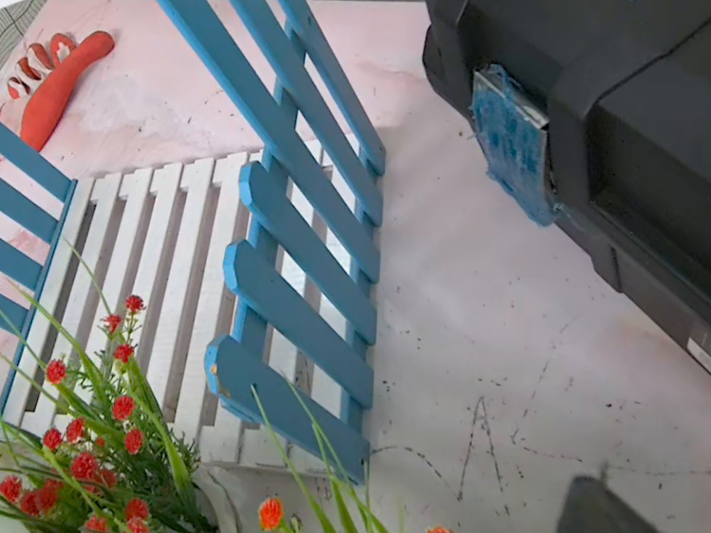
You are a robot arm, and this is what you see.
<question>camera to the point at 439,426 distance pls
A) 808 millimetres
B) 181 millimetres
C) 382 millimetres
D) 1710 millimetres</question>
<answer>C</answer>
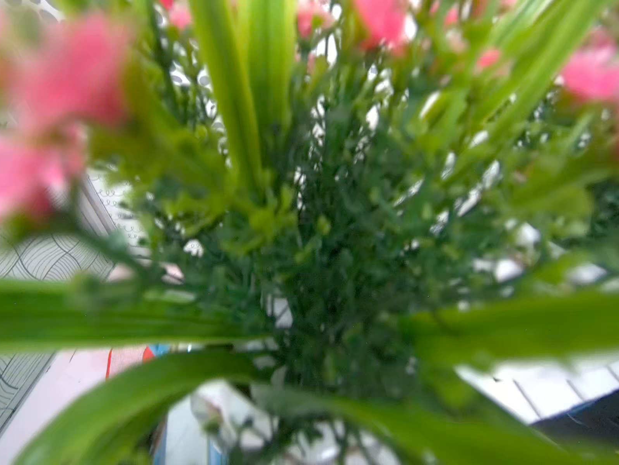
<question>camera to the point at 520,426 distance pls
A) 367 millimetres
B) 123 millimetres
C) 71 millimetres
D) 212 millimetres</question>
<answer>C</answer>
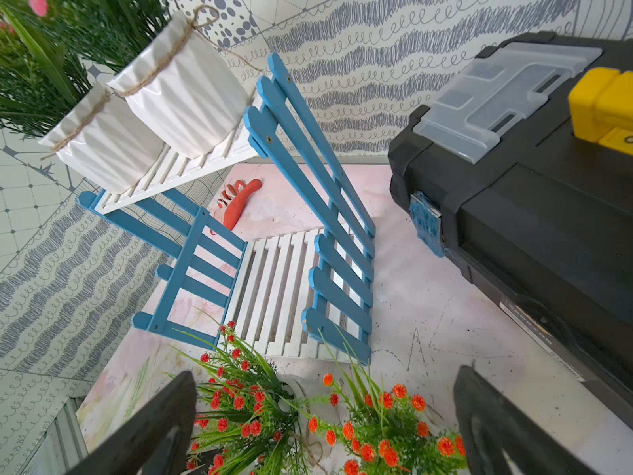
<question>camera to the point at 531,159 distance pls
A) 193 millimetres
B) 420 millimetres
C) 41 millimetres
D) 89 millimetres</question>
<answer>A</answer>
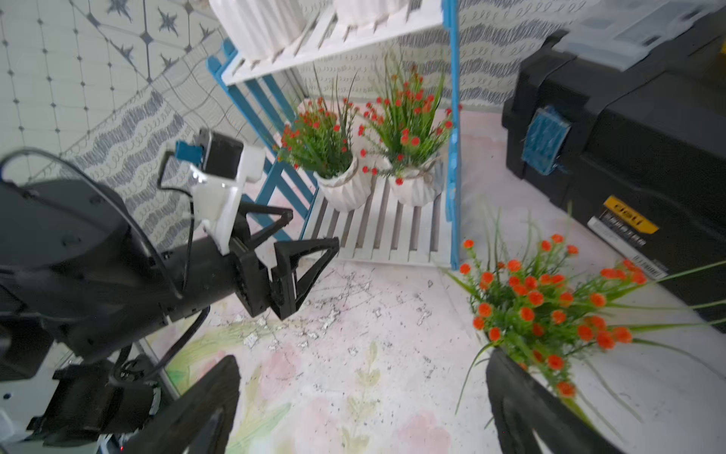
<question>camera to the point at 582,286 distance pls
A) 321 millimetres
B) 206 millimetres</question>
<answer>B</answer>
